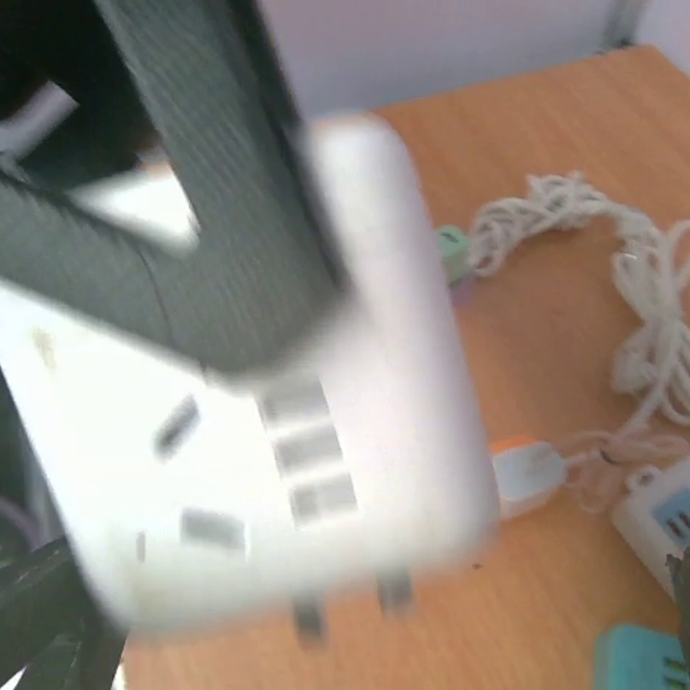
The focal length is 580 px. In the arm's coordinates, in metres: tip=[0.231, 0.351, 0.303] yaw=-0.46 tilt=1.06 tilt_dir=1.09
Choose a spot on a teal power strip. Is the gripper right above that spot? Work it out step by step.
Teal power strip: at (640, 671)
Going straight down, the gripper lands at: (406, 554)
Offset right in the image ≈ 0.139 m
Offset up in the image ≈ 0.008 m (measured parallel to the ground, though from here the point appears below the landing spot)
Image right, in the arm's axes = (cos(yaw), sin(yaw)) = (cos(-0.46), sin(-0.46)) = (0.896, -0.444)
Image up, in the arm's axes = (-sin(yaw), cos(yaw)) = (0.444, 0.896)
Move = offset right · image right + offset up · image up = 0.139 · (0.896, -0.444) + 0.008 · (0.444, 0.896) = (0.128, -0.055) m
Target = tip + move = (0.231, 0.351) + (0.128, -0.055) = (0.359, 0.296) m
Length of the move = √(0.128² + (-0.055)²) = 0.139 m
Lined up (within 0.02 m)? 0.139 ≥ 0.02, so no
